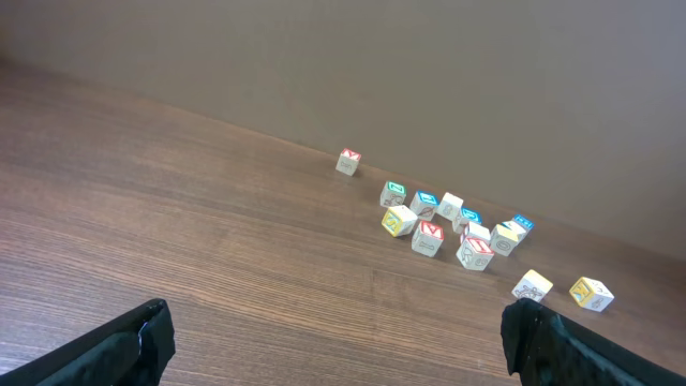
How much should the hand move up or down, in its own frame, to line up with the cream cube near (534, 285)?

The TCP, moving up or down in the gripper frame to center on the cream cube near (534, 285), needs to go 21cm down.

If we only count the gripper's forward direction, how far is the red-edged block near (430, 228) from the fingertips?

The red-edged block near (430, 228): 31cm.

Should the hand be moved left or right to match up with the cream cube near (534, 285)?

Right, no doubt.

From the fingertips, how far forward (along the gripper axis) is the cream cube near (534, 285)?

Around 25cm to go.

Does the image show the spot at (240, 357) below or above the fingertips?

In the image, the spot at (240, 357) is below the fingertips.

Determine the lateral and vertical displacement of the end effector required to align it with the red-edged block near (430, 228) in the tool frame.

It's 11cm to the right and 16cm down in the gripper's frame.

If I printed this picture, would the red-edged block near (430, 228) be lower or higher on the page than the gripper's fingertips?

In the picture, the red-edged block near (430, 228) appears higher than the gripper's fingertips.

